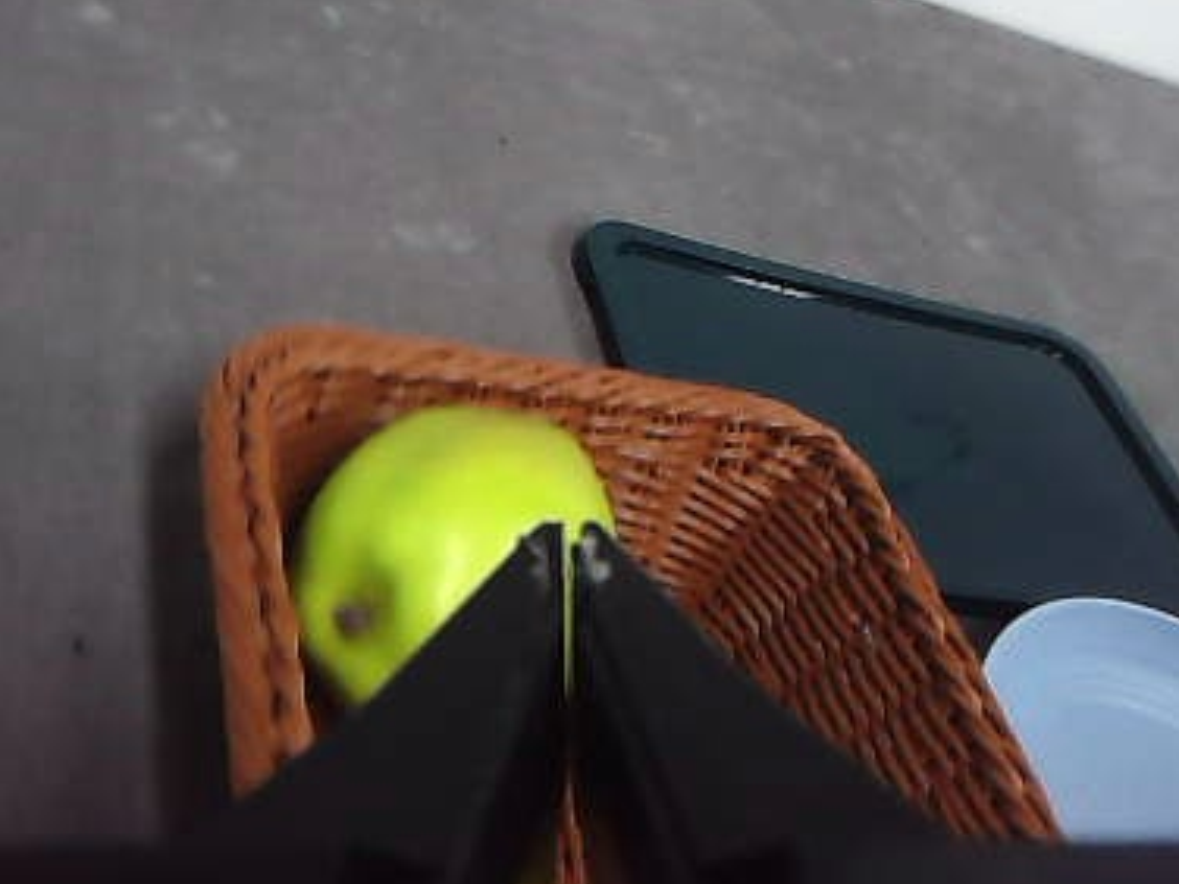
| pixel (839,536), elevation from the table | 0.05m |
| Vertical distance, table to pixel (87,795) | 0.00m |
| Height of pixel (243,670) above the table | 0.07m |
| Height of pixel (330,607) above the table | 0.06m |
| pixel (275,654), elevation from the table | 0.07m |
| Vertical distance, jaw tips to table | 0.20m |
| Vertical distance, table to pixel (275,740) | 0.07m |
